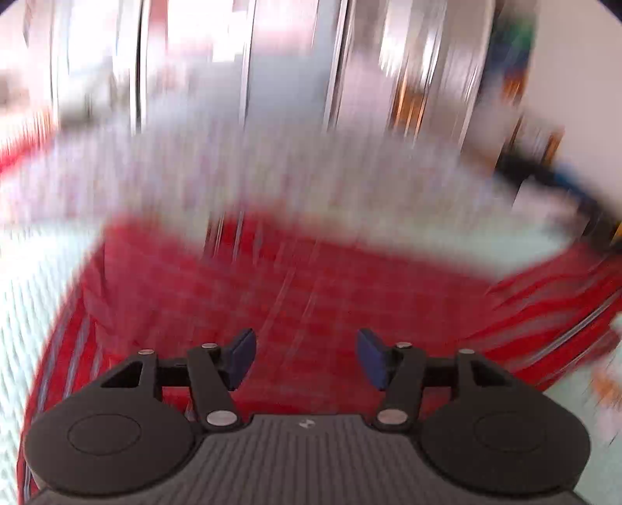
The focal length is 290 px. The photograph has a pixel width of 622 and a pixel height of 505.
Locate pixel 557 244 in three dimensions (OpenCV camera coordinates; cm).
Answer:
(63.9, -5.2, 53.8)

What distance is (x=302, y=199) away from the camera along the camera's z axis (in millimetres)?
519

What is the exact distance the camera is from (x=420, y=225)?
1.629 ft

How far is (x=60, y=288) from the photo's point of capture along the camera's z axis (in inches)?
11.28

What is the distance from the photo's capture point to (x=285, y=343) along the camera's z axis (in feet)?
0.876

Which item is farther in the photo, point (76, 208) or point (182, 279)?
point (76, 208)

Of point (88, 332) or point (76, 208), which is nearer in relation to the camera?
point (88, 332)

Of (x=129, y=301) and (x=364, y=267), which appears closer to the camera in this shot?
(x=129, y=301)

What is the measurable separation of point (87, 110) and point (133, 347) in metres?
1.985

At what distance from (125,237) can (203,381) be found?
0.353 metres

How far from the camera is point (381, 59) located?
65.69 inches

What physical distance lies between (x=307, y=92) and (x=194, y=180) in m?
1.474

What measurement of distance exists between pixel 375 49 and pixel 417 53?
52.7 cm

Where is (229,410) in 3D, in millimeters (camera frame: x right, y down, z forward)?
(-19, 36, 63)

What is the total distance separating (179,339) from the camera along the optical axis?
25.1cm

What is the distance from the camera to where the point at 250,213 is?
46.1 cm

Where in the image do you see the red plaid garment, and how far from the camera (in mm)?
(311, 295), 324 mm

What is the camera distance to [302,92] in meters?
1.651
